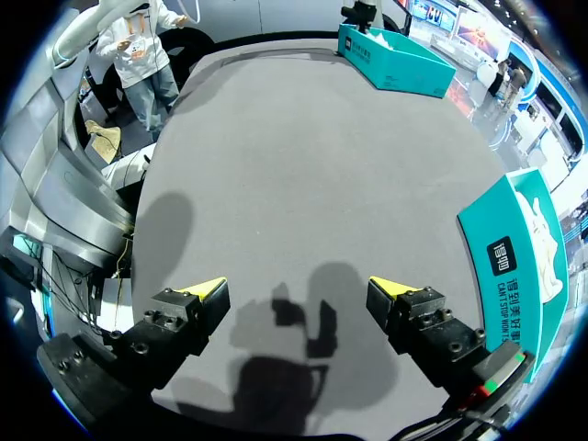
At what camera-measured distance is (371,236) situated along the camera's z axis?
0.269 meters

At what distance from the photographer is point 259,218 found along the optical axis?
0.287 m

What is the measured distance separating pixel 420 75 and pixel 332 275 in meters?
0.608

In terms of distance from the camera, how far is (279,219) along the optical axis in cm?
28.5

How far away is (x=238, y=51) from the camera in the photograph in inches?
25.63

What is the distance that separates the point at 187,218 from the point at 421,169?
43.7cm

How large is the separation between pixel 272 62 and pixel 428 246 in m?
0.720

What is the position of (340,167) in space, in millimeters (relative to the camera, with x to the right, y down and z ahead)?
(72, -76, 324)

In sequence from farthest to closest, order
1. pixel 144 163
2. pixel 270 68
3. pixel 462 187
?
pixel 144 163 > pixel 270 68 > pixel 462 187

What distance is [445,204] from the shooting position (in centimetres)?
28.8

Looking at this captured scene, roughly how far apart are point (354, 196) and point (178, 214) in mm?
297

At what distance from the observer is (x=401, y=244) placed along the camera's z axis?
0.261m

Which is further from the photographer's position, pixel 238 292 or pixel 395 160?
pixel 395 160

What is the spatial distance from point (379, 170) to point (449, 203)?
0.516 ft

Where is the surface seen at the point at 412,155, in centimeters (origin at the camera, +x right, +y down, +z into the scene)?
(23.4, -11.5, 33.7)

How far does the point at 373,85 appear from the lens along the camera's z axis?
461 mm

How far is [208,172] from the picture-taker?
0.329 metres

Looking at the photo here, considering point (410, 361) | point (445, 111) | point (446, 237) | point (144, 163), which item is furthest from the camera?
point (144, 163)

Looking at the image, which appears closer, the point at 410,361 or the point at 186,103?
the point at 410,361

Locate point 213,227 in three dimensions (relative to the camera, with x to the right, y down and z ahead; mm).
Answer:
(-131, 24, 282)

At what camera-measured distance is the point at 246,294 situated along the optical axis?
239mm

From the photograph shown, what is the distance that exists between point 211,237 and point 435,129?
564mm

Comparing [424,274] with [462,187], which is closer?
[424,274]
